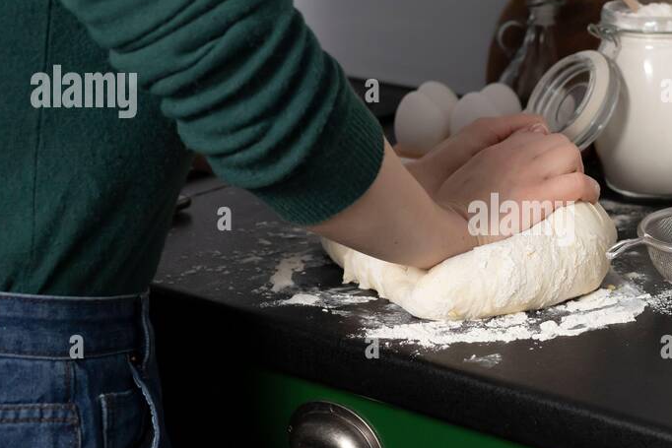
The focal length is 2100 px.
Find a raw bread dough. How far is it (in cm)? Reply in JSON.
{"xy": [496, 269], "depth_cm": 150.8}
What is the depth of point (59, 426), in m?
1.383
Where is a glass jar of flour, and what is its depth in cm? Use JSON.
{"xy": [641, 93], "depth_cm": 175.6}
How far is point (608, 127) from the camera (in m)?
1.770
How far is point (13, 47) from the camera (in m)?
1.315
